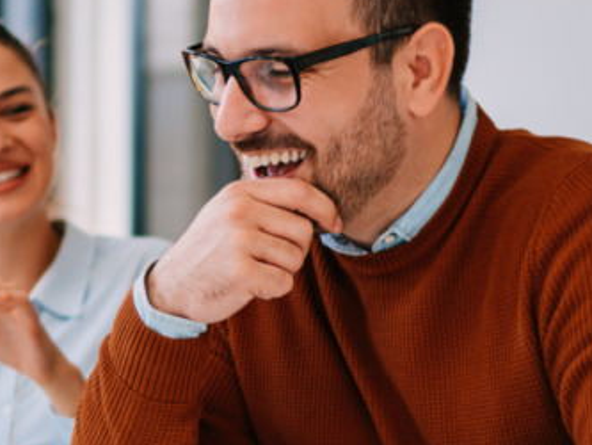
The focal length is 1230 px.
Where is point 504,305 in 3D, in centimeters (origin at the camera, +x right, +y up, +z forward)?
(22, -9, 134)

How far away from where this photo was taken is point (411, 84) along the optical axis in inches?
57.8

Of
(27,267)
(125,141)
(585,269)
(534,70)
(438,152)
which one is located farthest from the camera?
(125,141)

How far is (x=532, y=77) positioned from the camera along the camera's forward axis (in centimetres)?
319

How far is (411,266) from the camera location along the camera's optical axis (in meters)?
1.42

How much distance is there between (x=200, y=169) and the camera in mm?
4009

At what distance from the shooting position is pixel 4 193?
2113 mm

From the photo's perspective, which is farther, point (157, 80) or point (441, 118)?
point (157, 80)

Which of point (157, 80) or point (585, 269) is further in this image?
point (157, 80)

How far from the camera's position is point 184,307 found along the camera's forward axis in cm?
135

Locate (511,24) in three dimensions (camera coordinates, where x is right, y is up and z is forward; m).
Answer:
(0.55, 0.51, 3.22)

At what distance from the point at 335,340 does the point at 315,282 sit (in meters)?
0.08

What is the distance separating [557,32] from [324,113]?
190cm

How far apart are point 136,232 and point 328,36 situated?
8.52 ft

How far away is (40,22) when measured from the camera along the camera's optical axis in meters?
3.80

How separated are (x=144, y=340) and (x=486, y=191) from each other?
0.42 metres

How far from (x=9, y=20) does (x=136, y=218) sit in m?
0.73

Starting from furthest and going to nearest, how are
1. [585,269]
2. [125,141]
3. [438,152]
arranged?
[125,141]
[438,152]
[585,269]

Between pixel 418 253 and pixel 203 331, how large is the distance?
26 centimetres

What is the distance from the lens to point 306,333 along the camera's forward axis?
4.86 feet

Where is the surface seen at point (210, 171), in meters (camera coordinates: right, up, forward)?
(-0.28, 0.16, 4.00)

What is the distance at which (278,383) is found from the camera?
1486 millimetres

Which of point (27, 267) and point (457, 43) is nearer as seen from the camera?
point (457, 43)
